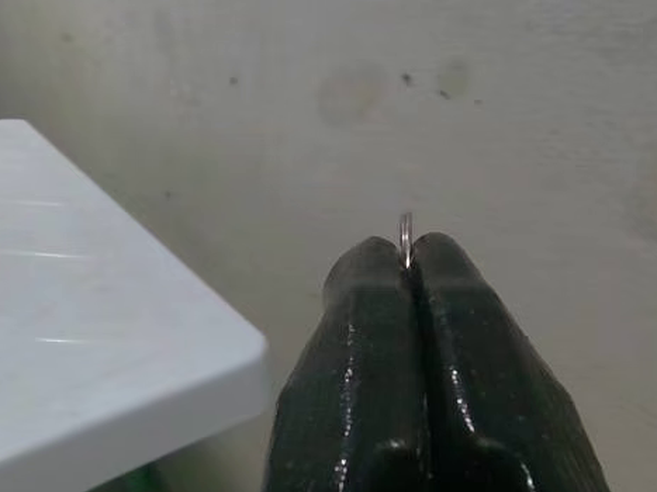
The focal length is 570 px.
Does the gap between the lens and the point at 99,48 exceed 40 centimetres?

Yes

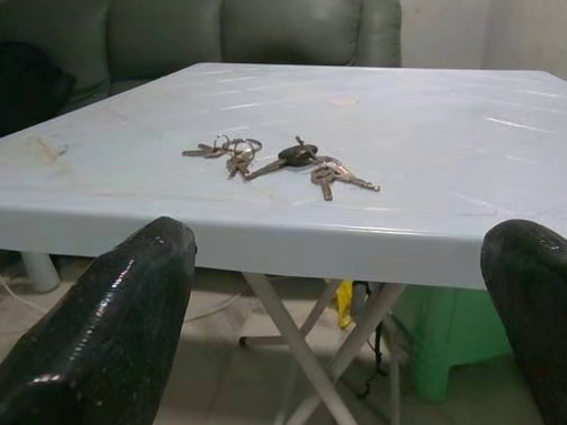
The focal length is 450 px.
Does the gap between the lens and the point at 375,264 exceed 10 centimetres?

Yes

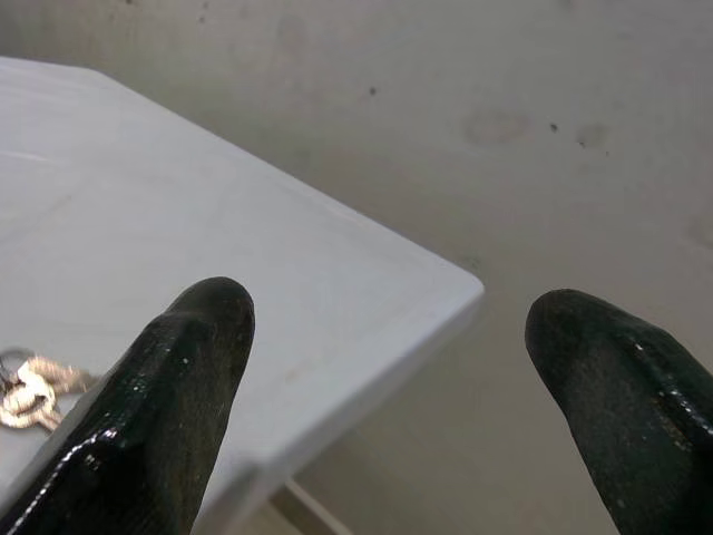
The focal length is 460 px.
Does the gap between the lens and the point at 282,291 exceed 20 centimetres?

Yes

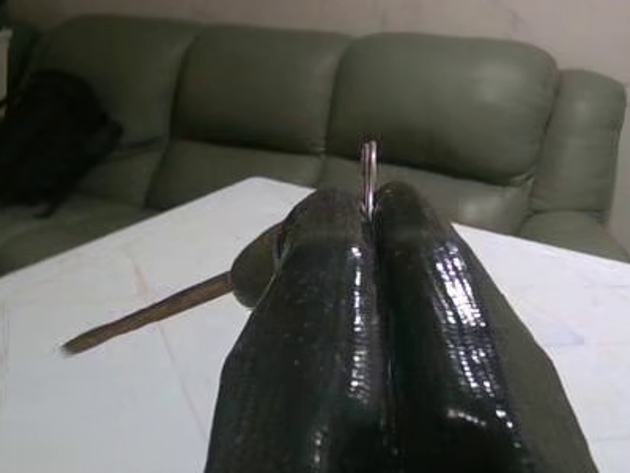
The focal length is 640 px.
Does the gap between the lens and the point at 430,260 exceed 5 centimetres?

Yes

